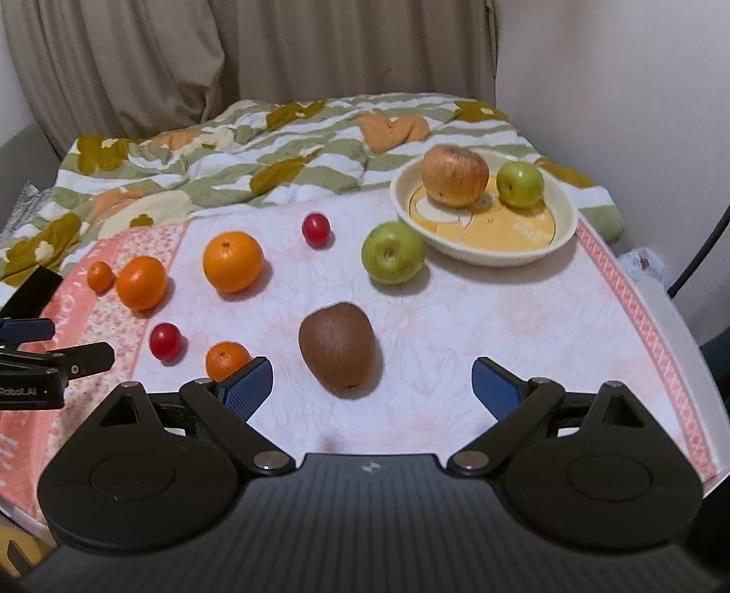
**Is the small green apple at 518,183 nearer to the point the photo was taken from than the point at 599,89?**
yes

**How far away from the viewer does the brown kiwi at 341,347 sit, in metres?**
~0.219 metres

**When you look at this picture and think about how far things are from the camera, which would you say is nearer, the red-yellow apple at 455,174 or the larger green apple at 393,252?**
the larger green apple

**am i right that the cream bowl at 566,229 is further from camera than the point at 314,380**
yes

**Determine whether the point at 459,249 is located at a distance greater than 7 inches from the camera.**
yes

